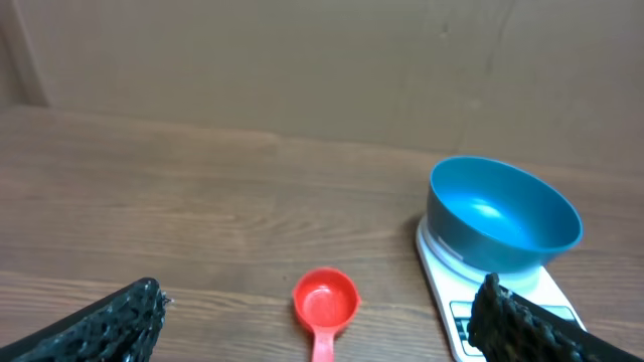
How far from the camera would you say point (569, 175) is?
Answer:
approx. 66.3 cm
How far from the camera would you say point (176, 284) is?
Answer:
approx. 34.9 cm
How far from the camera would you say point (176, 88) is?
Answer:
approx. 60.3 cm
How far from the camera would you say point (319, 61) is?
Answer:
approx. 57.8 cm
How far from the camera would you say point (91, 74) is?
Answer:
approx. 58.7 cm
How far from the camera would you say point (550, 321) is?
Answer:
approx. 6.8 cm
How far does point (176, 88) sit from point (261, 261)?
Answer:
approx. 39.6 cm
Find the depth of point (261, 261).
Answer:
approx. 38.8 cm
